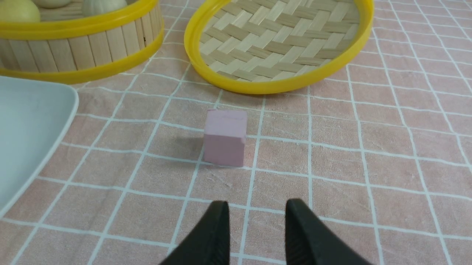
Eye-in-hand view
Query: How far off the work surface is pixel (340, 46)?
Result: Its height is 4.4 centimetres.
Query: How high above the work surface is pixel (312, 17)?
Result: It's 4.3 centimetres up.
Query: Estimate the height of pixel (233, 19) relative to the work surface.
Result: Its height is 2.0 centimetres.
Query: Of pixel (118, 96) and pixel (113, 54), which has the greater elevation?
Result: It's pixel (113, 54).
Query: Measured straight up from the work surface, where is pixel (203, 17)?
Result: Its height is 2.0 centimetres.
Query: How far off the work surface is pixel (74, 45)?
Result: It's 4.2 centimetres up.
